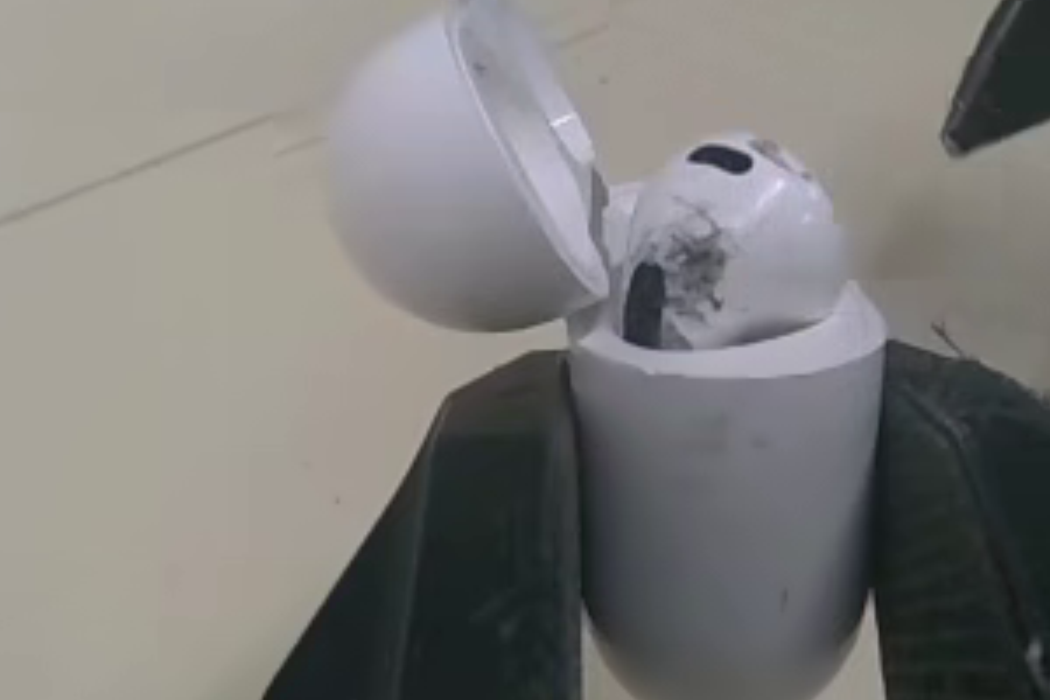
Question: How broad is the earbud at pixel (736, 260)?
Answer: 0.013 m

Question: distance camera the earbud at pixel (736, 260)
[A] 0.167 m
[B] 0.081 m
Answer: B

